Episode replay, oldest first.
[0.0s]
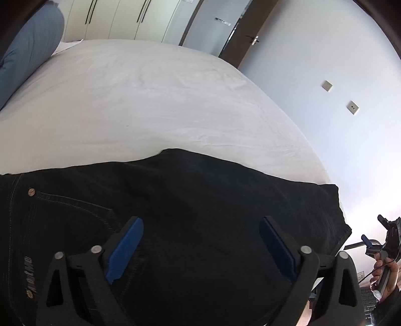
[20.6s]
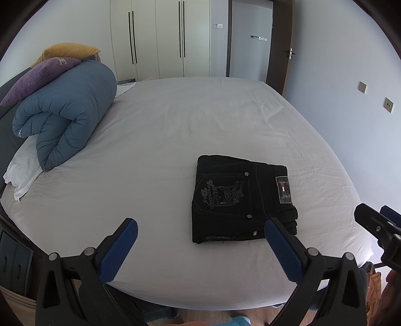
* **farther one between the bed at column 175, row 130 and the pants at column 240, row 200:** bed
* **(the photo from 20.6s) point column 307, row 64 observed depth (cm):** 121.6
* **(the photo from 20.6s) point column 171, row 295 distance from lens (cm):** 22.4
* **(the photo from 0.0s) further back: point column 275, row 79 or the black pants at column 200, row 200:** point column 275, row 79
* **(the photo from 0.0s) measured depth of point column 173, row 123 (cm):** 28.3
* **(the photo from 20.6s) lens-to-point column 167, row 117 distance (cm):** 68.6
